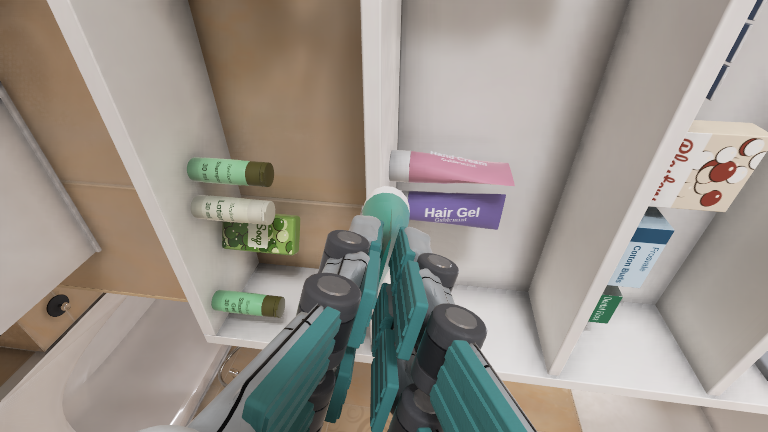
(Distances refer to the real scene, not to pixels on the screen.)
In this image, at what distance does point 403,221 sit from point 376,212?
0.016 m

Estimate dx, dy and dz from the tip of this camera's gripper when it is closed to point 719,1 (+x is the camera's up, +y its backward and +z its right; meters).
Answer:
(0.157, -0.071, 0.201)

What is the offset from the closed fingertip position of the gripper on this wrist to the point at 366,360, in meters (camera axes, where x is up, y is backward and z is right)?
(-0.153, -0.320, -0.019)

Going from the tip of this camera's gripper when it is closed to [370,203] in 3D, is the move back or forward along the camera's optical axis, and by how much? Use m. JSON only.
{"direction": "forward", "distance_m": 0.081}

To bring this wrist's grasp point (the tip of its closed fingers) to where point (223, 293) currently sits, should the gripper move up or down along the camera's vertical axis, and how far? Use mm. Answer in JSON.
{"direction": "down", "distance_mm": 68}

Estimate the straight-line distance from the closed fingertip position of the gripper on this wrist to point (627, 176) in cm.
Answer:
26.2

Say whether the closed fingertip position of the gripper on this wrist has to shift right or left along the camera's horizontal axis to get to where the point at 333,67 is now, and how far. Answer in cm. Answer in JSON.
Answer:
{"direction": "left", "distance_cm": 5.1}

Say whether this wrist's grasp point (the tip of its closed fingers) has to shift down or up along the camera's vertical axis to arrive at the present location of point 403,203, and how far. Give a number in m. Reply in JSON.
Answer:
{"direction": "up", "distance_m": 0.038}

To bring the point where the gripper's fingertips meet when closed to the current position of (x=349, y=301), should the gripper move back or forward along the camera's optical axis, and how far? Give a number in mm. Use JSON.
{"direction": "back", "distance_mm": 58}

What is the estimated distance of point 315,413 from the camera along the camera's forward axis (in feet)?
0.319

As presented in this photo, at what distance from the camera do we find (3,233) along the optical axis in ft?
1.580

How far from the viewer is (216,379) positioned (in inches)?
63.77

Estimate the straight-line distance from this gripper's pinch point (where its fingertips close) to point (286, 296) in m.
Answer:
0.422

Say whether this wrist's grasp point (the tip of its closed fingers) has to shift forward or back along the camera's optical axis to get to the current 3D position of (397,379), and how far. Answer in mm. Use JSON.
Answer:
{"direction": "back", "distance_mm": 36}

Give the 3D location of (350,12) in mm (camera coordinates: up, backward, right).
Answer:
(200, -360, -33)

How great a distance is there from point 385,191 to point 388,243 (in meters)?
0.104

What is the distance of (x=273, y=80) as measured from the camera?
41.1 centimetres

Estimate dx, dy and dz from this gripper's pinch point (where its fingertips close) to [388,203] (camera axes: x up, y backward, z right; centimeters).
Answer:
(3.7, -6.0, 0.5)

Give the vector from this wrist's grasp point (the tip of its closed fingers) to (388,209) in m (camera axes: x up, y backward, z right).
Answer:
(0.034, -0.046, 0.005)
